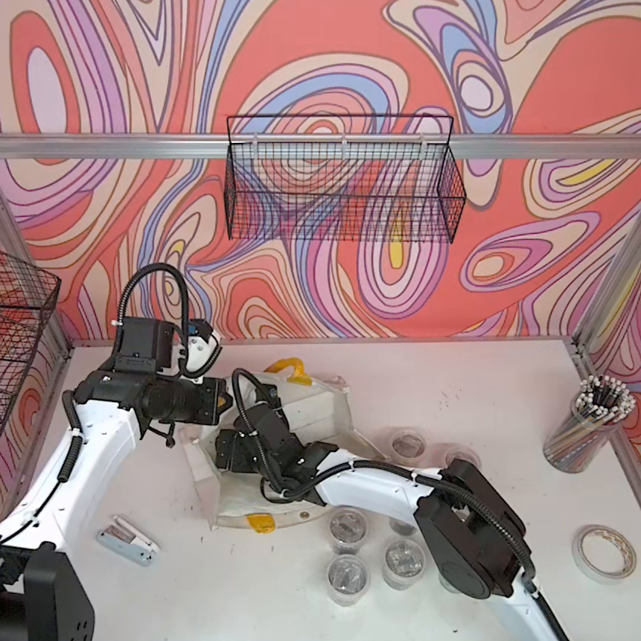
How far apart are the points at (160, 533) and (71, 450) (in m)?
0.463
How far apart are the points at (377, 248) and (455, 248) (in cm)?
16.1
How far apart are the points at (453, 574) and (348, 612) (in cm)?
31.9
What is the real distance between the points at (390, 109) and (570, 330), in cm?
68.5
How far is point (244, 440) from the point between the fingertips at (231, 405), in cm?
9.0
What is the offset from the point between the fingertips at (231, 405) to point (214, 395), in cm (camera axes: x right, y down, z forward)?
-1.0, -1.5, -10.7
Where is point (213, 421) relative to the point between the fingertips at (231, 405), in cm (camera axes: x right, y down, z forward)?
-1.1, 1.9, -10.9
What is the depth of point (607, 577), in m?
0.880
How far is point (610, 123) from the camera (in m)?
0.907
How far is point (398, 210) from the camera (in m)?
1.028
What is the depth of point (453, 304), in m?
1.181
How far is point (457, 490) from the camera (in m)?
0.625
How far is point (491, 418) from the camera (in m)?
1.109
